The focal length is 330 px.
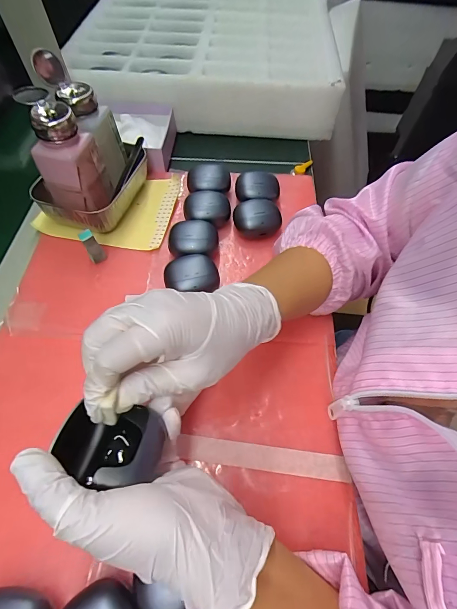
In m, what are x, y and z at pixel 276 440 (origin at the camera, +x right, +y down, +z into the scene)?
(0.041, 0.118, 0.287)

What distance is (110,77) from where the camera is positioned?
486 millimetres

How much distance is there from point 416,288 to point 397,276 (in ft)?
0.052

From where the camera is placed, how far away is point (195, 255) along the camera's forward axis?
358 millimetres

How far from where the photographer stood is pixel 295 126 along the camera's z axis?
0.515 metres

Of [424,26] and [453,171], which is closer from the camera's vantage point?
[453,171]

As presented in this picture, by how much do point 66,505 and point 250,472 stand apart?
153 mm

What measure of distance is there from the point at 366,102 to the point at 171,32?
2.993 feet

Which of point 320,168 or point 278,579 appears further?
point 320,168

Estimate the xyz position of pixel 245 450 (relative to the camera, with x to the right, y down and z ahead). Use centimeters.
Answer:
(1.5, 12.5, 28.1)

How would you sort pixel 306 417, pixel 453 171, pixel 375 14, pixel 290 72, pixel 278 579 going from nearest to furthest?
pixel 278 579
pixel 453 171
pixel 306 417
pixel 290 72
pixel 375 14

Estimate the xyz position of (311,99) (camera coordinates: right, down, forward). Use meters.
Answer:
(0.121, -0.301, 0.484)

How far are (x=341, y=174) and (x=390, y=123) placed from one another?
244 mm

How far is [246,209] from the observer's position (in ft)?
1.300

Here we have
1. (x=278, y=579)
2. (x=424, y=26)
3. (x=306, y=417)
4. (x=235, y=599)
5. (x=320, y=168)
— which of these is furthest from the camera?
(x=320, y=168)

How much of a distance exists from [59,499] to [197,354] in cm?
10.1

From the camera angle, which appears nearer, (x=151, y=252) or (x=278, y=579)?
(x=278, y=579)

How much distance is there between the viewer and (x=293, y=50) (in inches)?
20.89

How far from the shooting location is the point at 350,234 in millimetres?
314

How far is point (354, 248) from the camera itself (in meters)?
0.303

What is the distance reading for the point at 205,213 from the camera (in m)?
0.395

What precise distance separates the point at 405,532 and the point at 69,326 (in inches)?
12.78

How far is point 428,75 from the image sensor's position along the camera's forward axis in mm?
1165
